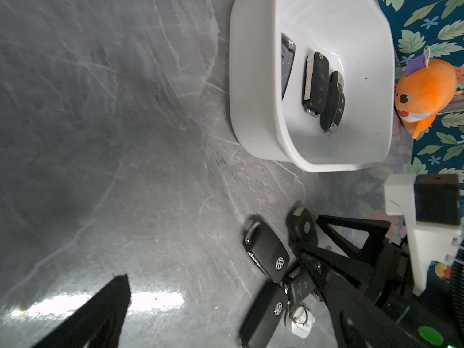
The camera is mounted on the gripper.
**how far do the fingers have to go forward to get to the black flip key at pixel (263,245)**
8.3 cm.

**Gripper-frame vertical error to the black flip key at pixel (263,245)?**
6.2 cm down.

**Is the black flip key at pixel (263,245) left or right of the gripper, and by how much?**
3.0 cm right.

